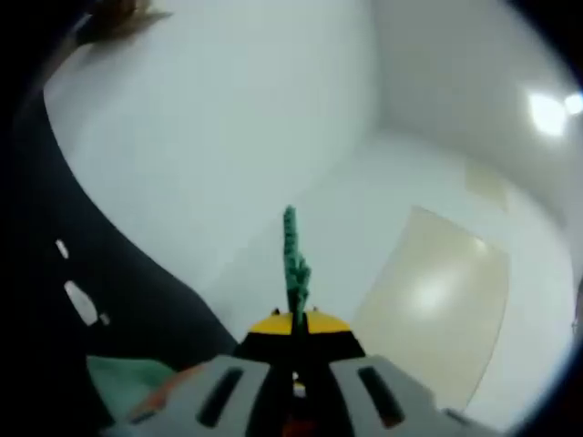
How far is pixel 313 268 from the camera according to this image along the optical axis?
0.690 meters

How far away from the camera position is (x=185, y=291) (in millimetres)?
541

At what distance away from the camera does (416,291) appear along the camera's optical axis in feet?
1.770

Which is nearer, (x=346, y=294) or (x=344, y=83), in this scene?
(x=346, y=294)

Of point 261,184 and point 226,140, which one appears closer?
point 226,140

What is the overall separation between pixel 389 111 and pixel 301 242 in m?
1.254

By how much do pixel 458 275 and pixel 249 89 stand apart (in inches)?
38.87

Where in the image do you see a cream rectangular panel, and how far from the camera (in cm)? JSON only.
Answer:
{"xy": [437, 300], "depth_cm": 49.3}

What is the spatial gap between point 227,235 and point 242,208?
0.390ft

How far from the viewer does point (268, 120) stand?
612 millimetres

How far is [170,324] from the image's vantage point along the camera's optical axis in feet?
0.921

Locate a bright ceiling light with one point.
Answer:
(547, 112)

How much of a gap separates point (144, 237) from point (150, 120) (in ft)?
1.088

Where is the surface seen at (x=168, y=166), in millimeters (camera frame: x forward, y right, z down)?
(418, -363, -149)

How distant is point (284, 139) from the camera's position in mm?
715

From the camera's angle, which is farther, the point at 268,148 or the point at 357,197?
the point at 357,197

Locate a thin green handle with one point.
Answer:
(293,263)

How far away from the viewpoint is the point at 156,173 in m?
0.397

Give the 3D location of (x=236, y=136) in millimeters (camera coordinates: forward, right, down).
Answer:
(548, -206, -271)

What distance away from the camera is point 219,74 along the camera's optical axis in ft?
1.287
